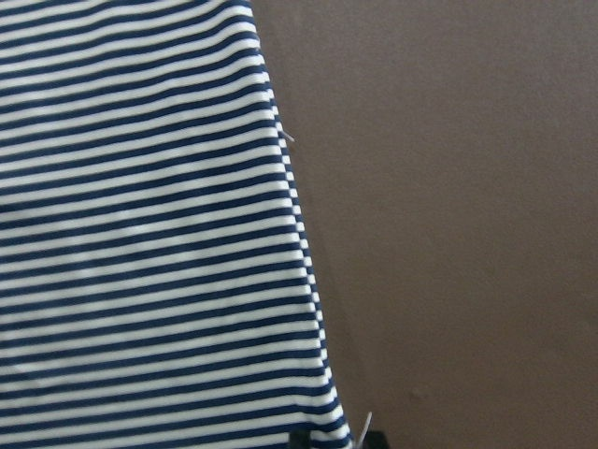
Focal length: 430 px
**Distance from camera to the spot at pixel 154,154: does it exceed 3 inches?
A) Yes B) No**
A

**Tell me the distance between the camera and the spot at pixel 126,60.
A) 6.3 inches B) 3.4 inches**
A

**Depth of the spot at pixel 458,58 from the viewer?
A) 10.4 inches B) 27.8 inches C) 17.0 inches D) 6.3 inches**
D

**Estimate the distance from the camera to the spot at pixel 183,258.
A) 2.4 inches B) 6.1 inches C) 3.8 inches**
B

